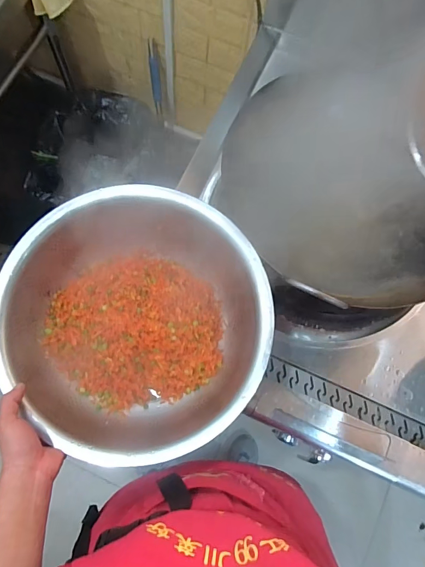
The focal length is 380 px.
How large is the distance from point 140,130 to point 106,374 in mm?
869

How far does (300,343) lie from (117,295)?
1.081 feet

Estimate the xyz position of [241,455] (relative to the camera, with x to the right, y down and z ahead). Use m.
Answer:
(0.095, 0.577, 1.211)

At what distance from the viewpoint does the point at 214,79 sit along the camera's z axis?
1.096 metres

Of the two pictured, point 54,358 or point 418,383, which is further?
point 418,383

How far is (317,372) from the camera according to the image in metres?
0.677

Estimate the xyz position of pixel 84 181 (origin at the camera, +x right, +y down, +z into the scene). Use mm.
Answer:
(-402, -308, 1200)

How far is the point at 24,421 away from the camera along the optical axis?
436 millimetres

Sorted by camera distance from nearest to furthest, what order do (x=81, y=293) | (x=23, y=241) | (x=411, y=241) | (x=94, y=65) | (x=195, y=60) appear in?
(x=23, y=241) < (x=81, y=293) < (x=411, y=241) < (x=195, y=60) < (x=94, y=65)

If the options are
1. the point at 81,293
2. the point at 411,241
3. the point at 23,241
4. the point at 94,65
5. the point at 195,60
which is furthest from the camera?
the point at 94,65

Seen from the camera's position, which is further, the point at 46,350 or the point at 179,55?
the point at 179,55

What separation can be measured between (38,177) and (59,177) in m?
0.063

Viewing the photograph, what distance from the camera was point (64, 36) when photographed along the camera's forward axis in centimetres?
110.0

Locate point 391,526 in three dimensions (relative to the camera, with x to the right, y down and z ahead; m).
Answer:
(0.593, 0.817, 1.221)

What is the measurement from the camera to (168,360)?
57.8 cm

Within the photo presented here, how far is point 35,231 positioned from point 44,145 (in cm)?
67.1

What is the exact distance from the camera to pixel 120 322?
22.72 inches

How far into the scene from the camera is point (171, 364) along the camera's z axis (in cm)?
57.8

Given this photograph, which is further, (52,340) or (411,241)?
(411,241)

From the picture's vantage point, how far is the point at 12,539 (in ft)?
1.167

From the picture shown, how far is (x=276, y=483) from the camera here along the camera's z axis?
584 millimetres

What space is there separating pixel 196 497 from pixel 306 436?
23.9cm

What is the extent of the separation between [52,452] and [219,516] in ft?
0.733
